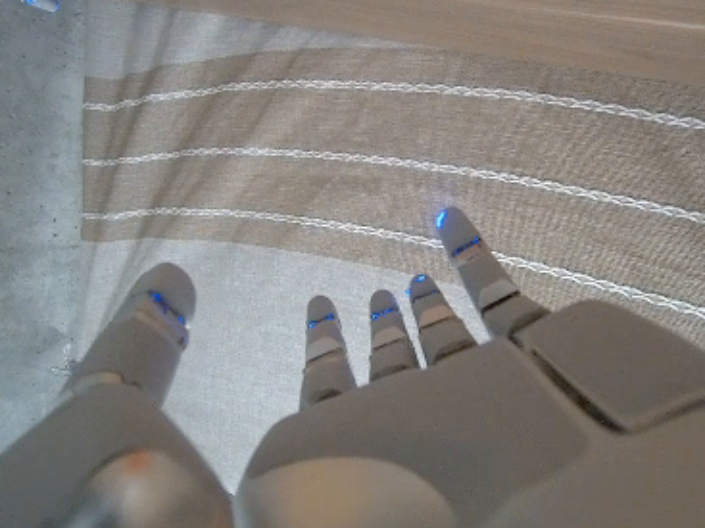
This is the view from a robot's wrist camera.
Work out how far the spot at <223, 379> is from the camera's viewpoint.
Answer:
The camera is separated from the spot at <223, 379> by 85.2 centimetres.
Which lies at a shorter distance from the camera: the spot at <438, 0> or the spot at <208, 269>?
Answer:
Depth-wise, of the spot at <438, 0> and the spot at <208, 269>, the nearer is the spot at <438, 0>.
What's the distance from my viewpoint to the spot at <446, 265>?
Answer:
The distance from the camera to the spot at <446, 265> is 64.8 centimetres.
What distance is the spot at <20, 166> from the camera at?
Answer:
From where the picture was taken, the spot at <20, 166> is about 89.7 centimetres away.
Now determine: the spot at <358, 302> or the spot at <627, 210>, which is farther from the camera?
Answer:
Of the spot at <358, 302> and the spot at <627, 210>, the more distant from the viewpoint is the spot at <358, 302>.
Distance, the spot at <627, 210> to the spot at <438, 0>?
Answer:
From the spot at <627, 210> to the spot at <438, 0> it is 34.4 centimetres.
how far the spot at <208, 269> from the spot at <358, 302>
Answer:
The distance of the spot at <208, 269> from the spot at <358, 302> is about 32.0 centimetres.
